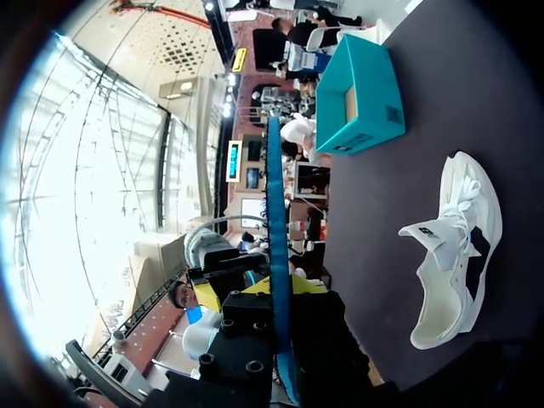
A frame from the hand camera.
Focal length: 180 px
far object the spot at pixel (351, 137) vs the spot at pixel (277, 83) = The spot at pixel (277, 83)
the spot at pixel (359, 327) or the spot at pixel (137, 203) nearer camera = The spot at pixel (359, 327)
the spot at pixel (133, 247) depth value = 3.52 metres
distance from camera to the spot at pixel (250, 173) = 6.55 metres
estimated depth of the spot at pixel (172, 138) = 4.84 metres
range the spot at pixel (137, 203) to the spot at pixel (277, 83) = 5.70 metres
